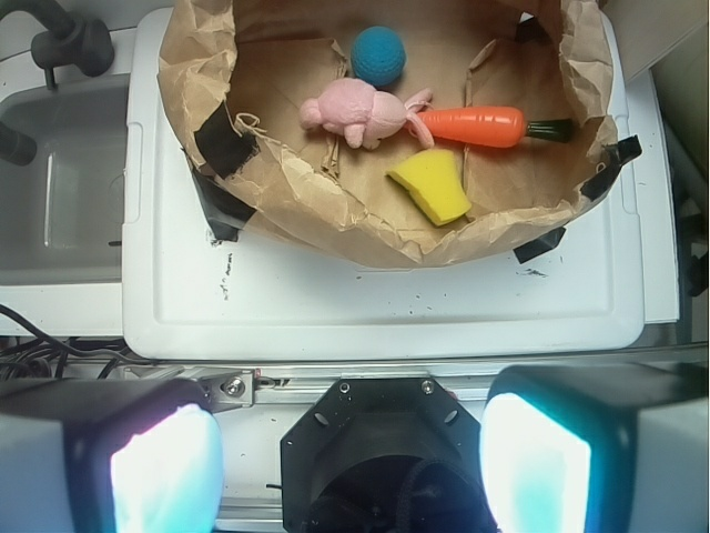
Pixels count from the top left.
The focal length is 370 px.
### At what distance from the camera does the surface at [402, 44] appear? Use mm. Answer in a sentence.
I'd say 265 mm.

### At which pixel can you see a white tray, and how far away, in mm?
[377, 301], 282 mm

### Estimate how far from the lens the crumpled paper bag at pixel [323, 217] is. Use mm. Tell me briefly.
About 165 mm.

### Does the photo show a carrot?
yes

### In this picture, how far from the camera is the blue ball? Use mm. Answer in a sentence.
That's 261 mm.

### So which is further, the surface at [282, 80] or the surface at [199, 113]? Tell me briefly.
The surface at [282, 80], by depth.

